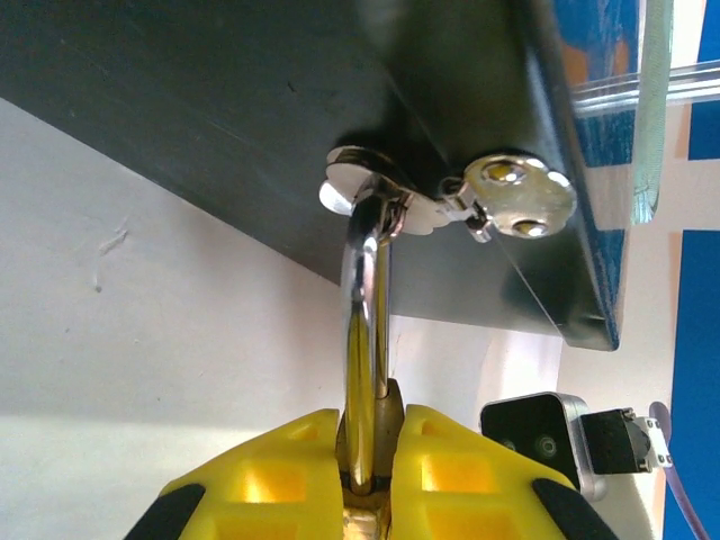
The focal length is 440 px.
farther from camera (the spot at pixel (581,358) vs the clasp at (376,192)): the spot at pixel (581,358)
the spot at pixel (561,386) depth value: 60.9 centimetres
the spot at pixel (313,302) farther than the shackle at (365,326) by: 8.3 centimetres
the spot at pixel (246,150) range from camera: 7.0 centimetres
depth reading for the spot at pixel (43,99): 7.0 centimetres
range the clasp at (376,192) to the shackle at (365,326): 1.9 centimetres
the spot at pixel (561,386)–the spot at pixel (470,271) distance: 58.4 centimetres
